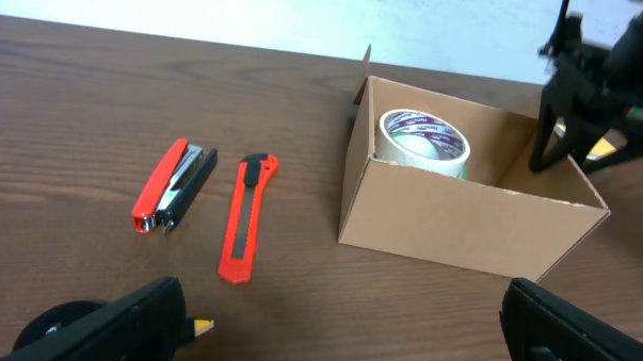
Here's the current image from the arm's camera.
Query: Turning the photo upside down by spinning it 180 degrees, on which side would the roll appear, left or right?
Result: left
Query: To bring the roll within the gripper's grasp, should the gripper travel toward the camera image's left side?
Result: no
